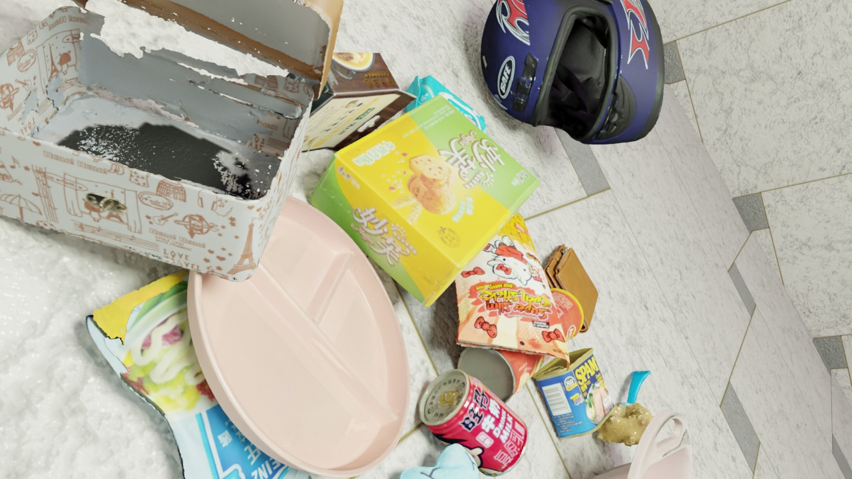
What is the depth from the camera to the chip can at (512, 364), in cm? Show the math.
Edge pixels: (479, 380), (574, 296)
Physical size across the view: about 14.7 cm
Apparent size = sqrt((574 - 479)^2 + (380 - 296)^2) = 127 px
Focal length: about 610 px
Depth = focal length * physical size / apparent size = 610 * 14.7 / 127 = 70.6 cm
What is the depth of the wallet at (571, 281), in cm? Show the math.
Edge pixels: (551, 253), (591, 321)
Physical size across the view: about 11.7 cm
Apparent size = sqrt((591 - 551)^2 + (321 - 253)^2) = 79 px
Depth = focal length * physical size / apparent size = 610 * 11.7 / 79 = 90.3 cm
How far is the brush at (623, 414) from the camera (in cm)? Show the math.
Edge pixels: (650, 371), (607, 442)
Physical size across the view: about 12.0 cm
Apparent size = sqrt((650 - 607)^2 + (442 - 371)^2) = 83 px
Depth = focal length * physical size / apparent size = 610 * 12.0 / 83 = 88.2 cm
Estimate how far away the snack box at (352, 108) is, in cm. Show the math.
Edge pixels: (312, 102), (411, 102)
Physical size across the view: about 9.3 cm
Apparent size = 411 - 312 = 99 px
Depth = focal length * physical size / apparent size = 610 * 9.3 / 99 = 57.3 cm
